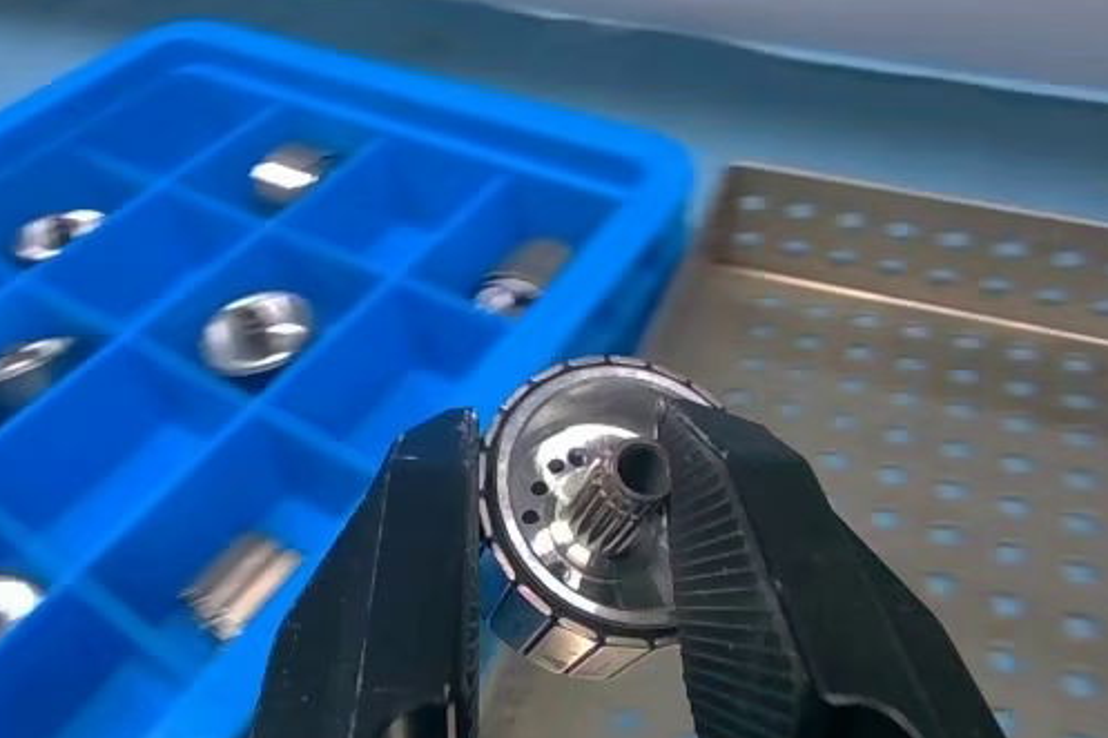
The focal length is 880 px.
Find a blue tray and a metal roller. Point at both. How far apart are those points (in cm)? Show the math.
Blue tray: at (192, 471), depth ≈ 21.9 cm
Metal roller: at (589, 513), depth ≈ 9.7 cm
Gap across the image ≈ 8.3 cm
Depth gap = 21.9 - 9.7 = 12.2 cm
Straight-line distance = √(gap across the image² + depth gap²) = √(8.3² + 12.2²) = 14.8 cm
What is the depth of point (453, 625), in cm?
6.3
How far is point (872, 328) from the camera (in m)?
0.29
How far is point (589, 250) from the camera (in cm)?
25.2
